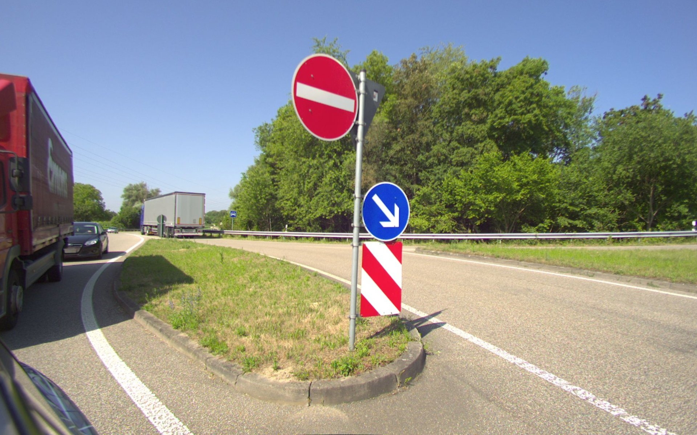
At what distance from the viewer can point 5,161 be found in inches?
204

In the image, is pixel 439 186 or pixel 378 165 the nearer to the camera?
pixel 439 186

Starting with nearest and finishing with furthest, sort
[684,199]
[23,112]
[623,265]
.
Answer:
[23,112], [623,265], [684,199]

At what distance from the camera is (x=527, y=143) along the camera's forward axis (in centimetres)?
3278

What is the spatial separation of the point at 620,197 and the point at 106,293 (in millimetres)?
31746

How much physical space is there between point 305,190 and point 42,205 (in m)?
27.3

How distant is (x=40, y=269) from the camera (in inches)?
270

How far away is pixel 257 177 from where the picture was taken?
39.1m

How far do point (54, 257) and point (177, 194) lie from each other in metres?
22.7

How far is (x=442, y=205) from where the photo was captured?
33.6m

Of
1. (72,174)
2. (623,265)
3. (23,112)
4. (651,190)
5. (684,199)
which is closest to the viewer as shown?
(23,112)

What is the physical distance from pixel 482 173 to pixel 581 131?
2581cm

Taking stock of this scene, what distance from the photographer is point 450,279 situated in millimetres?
8597

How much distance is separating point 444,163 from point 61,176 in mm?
29479

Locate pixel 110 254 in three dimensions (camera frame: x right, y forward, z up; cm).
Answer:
(-1087, 1690, -173)

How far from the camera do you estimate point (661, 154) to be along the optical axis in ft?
81.3

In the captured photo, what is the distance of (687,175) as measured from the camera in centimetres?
2567

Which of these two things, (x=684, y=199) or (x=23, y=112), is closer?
(x=23, y=112)

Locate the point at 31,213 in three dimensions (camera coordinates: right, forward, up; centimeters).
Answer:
(-473, 549, 5)

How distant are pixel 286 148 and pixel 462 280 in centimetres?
3505

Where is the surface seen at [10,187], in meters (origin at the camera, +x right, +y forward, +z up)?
(-4.08, 4.44, 0.34)

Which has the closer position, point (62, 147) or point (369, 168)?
point (62, 147)

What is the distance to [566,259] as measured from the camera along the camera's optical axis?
10925 mm
